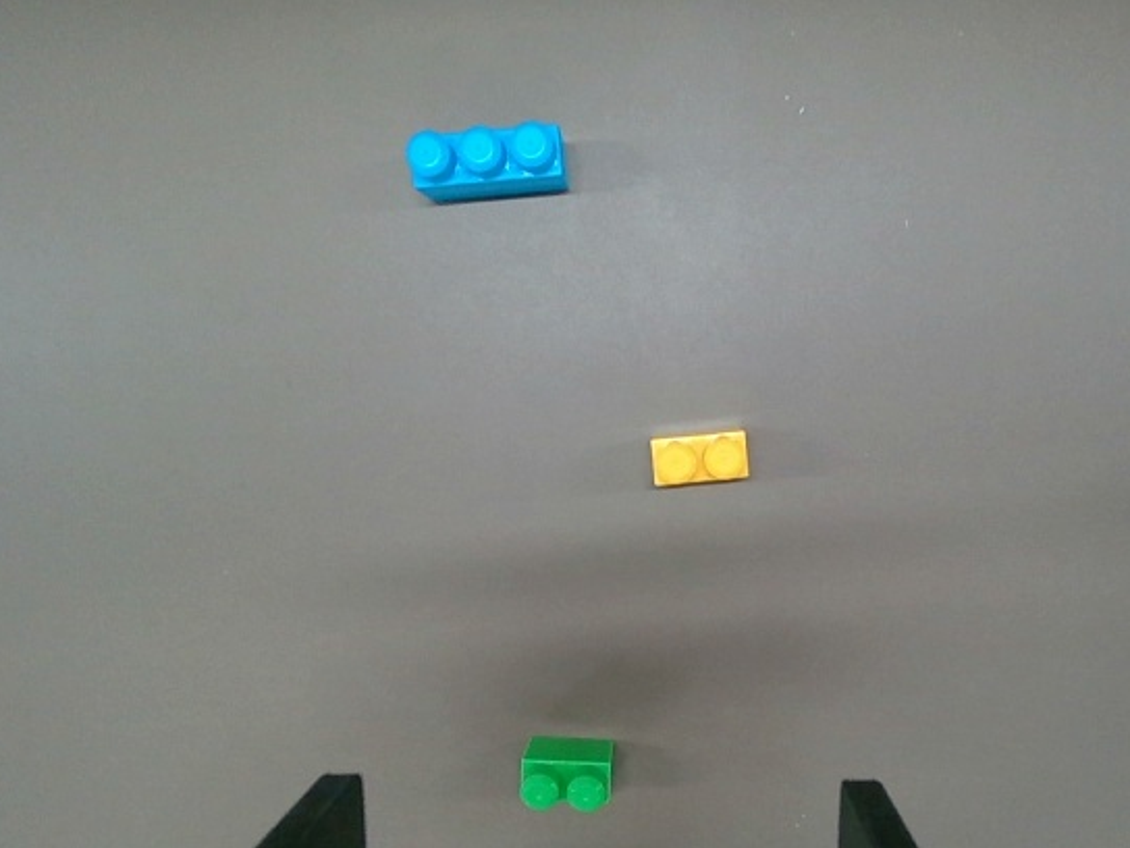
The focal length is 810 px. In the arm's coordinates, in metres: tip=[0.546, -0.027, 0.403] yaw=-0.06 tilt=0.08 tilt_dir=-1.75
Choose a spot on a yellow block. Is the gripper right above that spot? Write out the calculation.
Yellow block: at (694, 460)
Where the gripper would land: (647, 480)
Error right in the image ≈ 0.032 m
Error up in the image ≈ 0.019 m
Image right, in the arm's axes = (cos(yaw), sin(yaw)) = (cos(-0.06), sin(-0.06)) = (0.998, -0.060)
Image up, in the arm's axes = (-sin(yaw), cos(yaw)) = (0.060, 0.998)
Move = error right × image right + error up × image up = 0.032 × (0.998, -0.060) + 0.019 × (0.060, 0.998) = (0.033, 0.017) m
Goal = tip + move = (0.546, -0.027) + (0.033, 0.017) = (0.579, -0.010) m
Length of the move = √(0.033² + 0.017²) = 0.037 m
Lined up (within 0.02 m)? 0.037 ≥ 0.02, so no
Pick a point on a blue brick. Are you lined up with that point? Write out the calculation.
Blue brick: at (472, 165)
Where the gripper would land: (647, 480)
Error right in the image ≈ -0.100 m
Error up in the image ≈ 0.204 m
Image right, in the arm's axes = (cos(yaw), sin(yaw)) = (cos(-0.06), sin(-0.06)) = (0.998, -0.060)
Image up, in the arm's axes = (-sin(yaw), cos(yaw)) = (0.060, 0.998)
Move = error right × image right + error up × image up = -0.100 × (0.998, -0.060) + 0.204 × (0.060, 0.998) = (-0.088, 0.210) m
Goal = tip + move = (0.546, -0.027) + (-0.088, 0.210) = (0.458, 0.183) m
Length of the move = √((-0.088)² + 0.210²) = 0.228 m
Lined up (within 0.02 m)? 0.228 ≥ 0.02, so no
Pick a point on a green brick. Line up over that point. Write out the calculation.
Green brick: at (570, 772)
Where the gripper would land: (647, 480)
Error right in the image ≈ -0.058 m
Error up in the image ≈ -0.198 m
Image right, in the arm's axes = (cos(yaw), sin(yaw)) = (cos(-0.06), sin(-0.06)) = (0.998, -0.060)
Image up, in the arm's axes = (-sin(yaw), cos(yaw)) = (0.060, 0.998)
Move = error right × image right + error up × image up = -0.058 × (0.998, -0.060) + (-0.198) × (0.060, 0.998) = (-0.070, -0.194) m
Goal = tip + move = (0.546, -0.027) + (-0.070, -0.194) = (0.476, -0.221) m
Length of the move = √((-0.070)² + (-0.194)²) = 0.206 m
Lined up before the move (within 0.02 m)? 0.206 ≥ 0.02, so no
